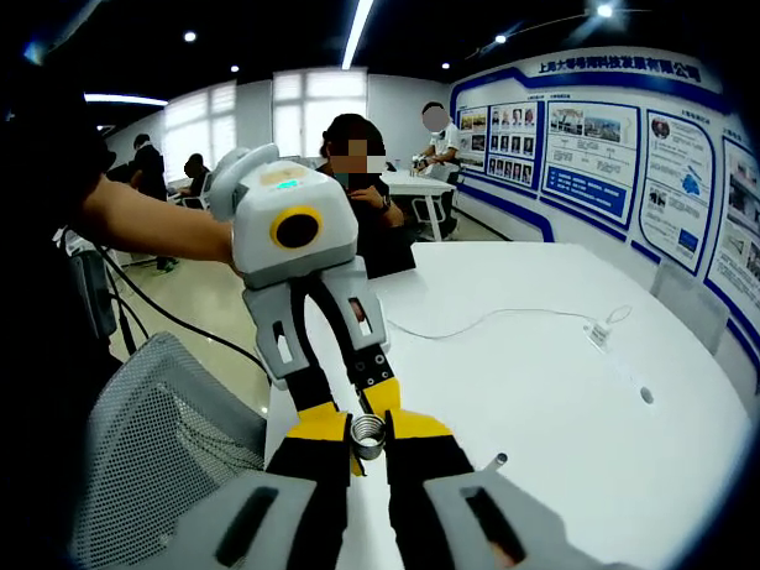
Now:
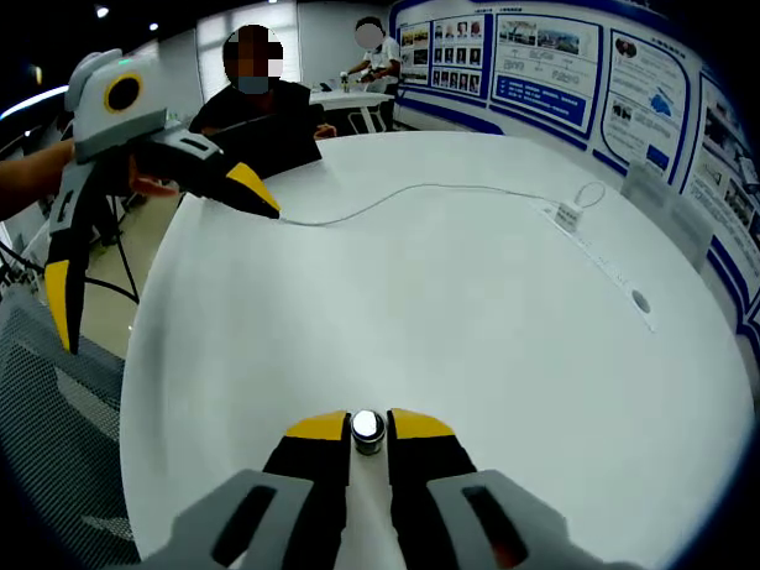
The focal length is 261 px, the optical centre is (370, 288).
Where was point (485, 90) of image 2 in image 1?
[536, 182]
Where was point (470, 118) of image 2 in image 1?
[522, 209]
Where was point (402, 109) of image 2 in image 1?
[460, 195]
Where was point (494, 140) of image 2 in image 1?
[548, 251]
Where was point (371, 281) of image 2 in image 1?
[469, 386]
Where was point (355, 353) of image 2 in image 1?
[462, 431]
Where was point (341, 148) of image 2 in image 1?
[430, 258]
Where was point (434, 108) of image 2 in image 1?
[490, 197]
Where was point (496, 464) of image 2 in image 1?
[537, 495]
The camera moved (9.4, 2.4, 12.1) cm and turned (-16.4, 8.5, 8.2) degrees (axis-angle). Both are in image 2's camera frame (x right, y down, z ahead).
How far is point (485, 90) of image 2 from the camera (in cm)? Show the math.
Same point in image 1: (536, 182)
Lens distortion: too large to triangulate
Depth by eye ≈ 193.0 cm
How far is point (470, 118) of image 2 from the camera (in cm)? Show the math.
Same point in image 1: (522, 209)
Lens distortion: too large to triangulate
Depth by eye ≈ 235.7 cm
